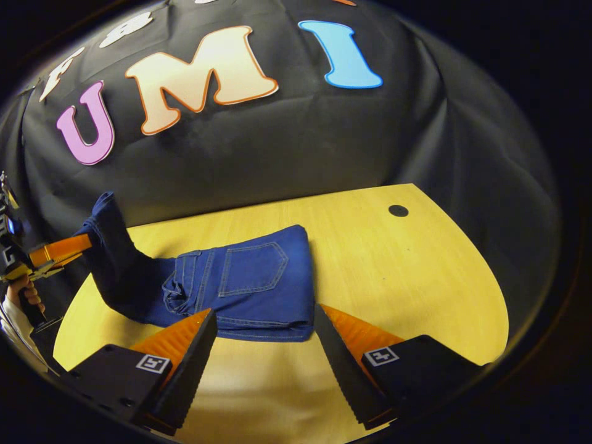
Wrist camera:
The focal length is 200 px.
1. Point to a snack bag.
not in this picture
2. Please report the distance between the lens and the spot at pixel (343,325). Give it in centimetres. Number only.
11.2
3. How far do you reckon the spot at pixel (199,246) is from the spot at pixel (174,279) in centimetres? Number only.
14.9
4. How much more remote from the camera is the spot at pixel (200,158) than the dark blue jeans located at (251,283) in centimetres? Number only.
14.3
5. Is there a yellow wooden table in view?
yes
